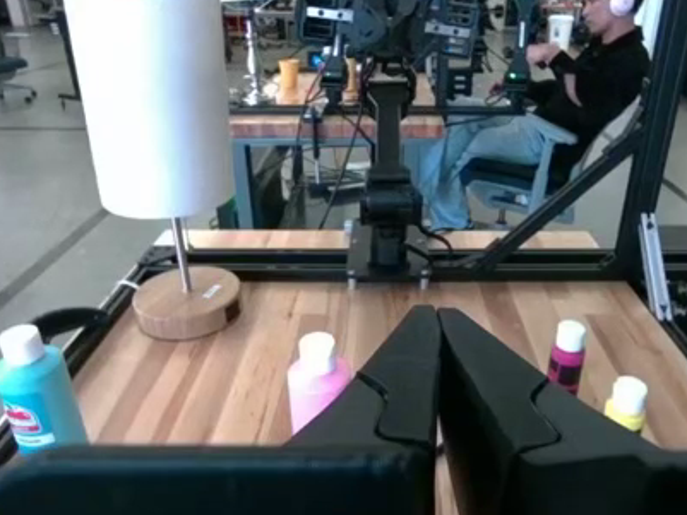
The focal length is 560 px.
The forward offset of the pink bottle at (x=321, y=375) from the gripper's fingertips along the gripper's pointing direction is 26.4 cm.
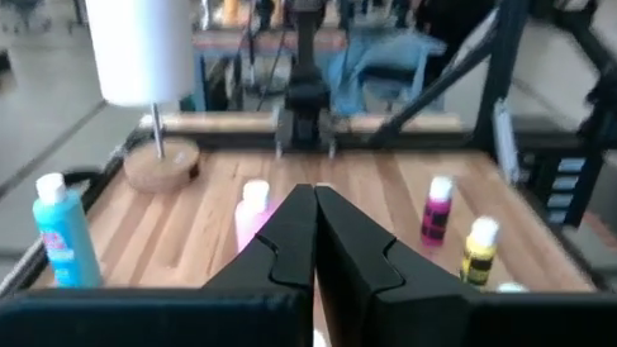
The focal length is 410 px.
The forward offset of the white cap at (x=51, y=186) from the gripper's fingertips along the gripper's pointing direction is 31.3 cm.
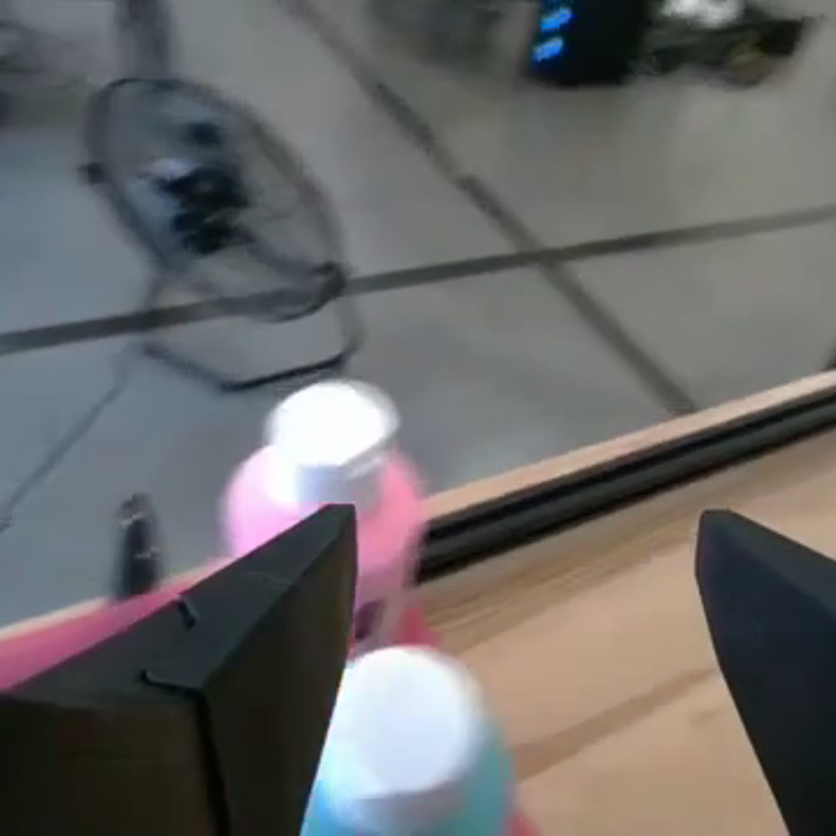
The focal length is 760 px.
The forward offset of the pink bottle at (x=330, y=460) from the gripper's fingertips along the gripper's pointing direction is 6.1 cm.
